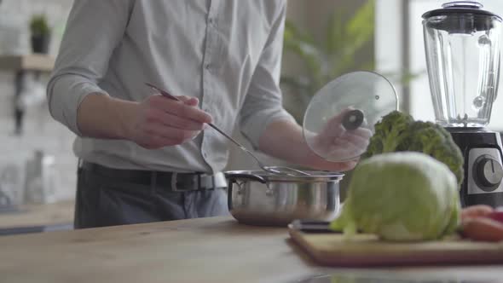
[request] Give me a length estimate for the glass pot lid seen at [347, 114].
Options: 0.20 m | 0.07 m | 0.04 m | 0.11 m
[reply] 0.20 m
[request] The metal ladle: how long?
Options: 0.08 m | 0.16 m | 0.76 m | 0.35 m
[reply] 0.35 m
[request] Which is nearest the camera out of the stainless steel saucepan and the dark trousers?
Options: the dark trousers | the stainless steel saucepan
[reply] the stainless steel saucepan
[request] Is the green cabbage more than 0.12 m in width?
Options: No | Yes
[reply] Yes
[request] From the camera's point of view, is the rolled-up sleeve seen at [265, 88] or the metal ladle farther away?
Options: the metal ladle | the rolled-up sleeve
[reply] the rolled-up sleeve
